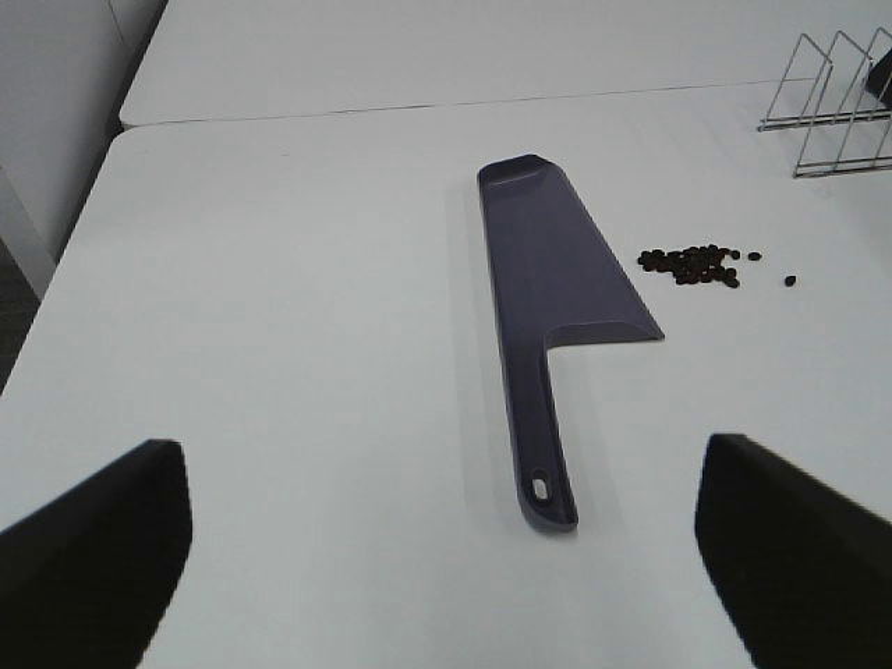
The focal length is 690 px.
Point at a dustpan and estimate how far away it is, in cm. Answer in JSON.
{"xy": [549, 264], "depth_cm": 53.7}
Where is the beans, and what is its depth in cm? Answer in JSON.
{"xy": [693, 264], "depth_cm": 53.8}
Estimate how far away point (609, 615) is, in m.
0.354
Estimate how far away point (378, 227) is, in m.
0.569
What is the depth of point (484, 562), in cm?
37.6
